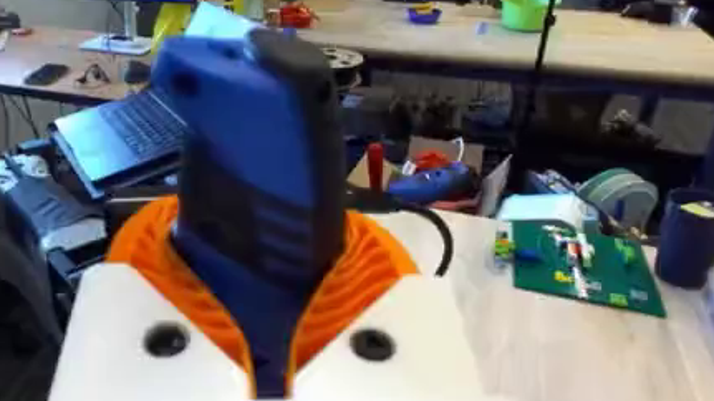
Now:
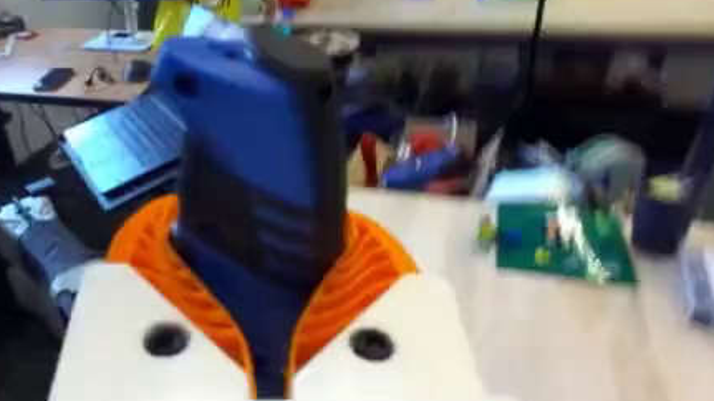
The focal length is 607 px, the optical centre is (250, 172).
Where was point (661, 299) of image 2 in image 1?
[692, 332]
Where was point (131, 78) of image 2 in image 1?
[128, 79]
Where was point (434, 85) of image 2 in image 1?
[428, 118]
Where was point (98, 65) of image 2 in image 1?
[94, 64]
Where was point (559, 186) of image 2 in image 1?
[573, 210]
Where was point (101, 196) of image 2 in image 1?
[91, 185]
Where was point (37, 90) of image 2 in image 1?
[27, 83]
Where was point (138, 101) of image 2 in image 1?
[135, 97]
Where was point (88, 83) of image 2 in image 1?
[82, 81]
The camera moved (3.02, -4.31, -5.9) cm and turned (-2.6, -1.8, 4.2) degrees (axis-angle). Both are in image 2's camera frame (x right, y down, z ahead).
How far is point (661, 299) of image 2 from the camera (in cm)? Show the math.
Same point in image 1: (692, 332)
Lens distortion: small
Without the rotation = (692, 332) rotated by (2.6, 1.8, -4.2) degrees = (727, 273)
Shift in x = 727 − 661 = 66 px
Pixels from centre = 727 − 250 = 477 px
Depth = (focal length × move right − pixels from centre × move ahead) / shift = (607 × 3.02 − 477 × (-5.9)) / 66 = (1833.14 − (-2814.3)) / 66 = 4647.44 / 66 = 70.4 cm
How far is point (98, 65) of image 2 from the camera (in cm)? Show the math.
Same point in image 1: (94, 64)
Lens distortion: small
Without the rotation = (94, 64) rotated by (2.6, 1.8, -4.2) degrees = (104, 47)
Shift in y = 47 − 65 = -18 px
Pixels from centre = 47 − 172 = -125 px
Depth = (focal length × move down − pixels from centre × move ahead) / shift = (607 × (-4.31) − (-125) × (-5.9)) / (-18) = (-2616.17 − 737.5) / (-18) = -3353.67 / (-18) = 186.3 cm
